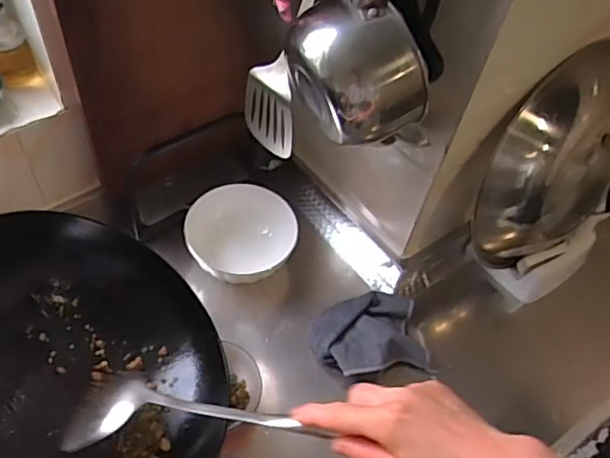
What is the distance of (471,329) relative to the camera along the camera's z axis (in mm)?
1076

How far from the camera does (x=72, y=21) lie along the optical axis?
0.582 m

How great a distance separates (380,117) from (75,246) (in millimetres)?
359

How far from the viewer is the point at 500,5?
20.89 inches

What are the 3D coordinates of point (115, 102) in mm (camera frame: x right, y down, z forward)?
(-239, -159, 696)

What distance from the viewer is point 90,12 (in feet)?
1.905

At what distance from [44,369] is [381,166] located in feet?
1.610

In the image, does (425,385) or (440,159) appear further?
(440,159)

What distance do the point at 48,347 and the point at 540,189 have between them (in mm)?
620

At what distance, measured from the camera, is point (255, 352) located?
46.82 inches

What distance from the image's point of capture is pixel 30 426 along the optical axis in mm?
518

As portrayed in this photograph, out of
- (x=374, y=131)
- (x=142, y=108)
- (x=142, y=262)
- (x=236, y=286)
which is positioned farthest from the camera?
(x=236, y=286)

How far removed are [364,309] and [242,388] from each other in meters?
0.201

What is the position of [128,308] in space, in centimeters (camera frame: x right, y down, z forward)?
(-20.5, 9.2, 64.0)

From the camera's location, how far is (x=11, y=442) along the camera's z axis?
0.496 meters

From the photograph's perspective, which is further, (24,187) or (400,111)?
(24,187)

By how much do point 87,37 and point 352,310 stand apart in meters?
0.475

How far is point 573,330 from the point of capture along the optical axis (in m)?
0.935

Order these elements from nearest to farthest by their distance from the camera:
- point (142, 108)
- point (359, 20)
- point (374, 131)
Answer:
1. point (359, 20)
2. point (374, 131)
3. point (142, 108)

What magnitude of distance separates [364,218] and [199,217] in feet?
0.815

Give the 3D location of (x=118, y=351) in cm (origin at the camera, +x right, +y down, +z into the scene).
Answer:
(-21.5, 14.1, 63.4)

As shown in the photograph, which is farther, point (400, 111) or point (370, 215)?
point (370, 215)

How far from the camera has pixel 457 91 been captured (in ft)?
2.006
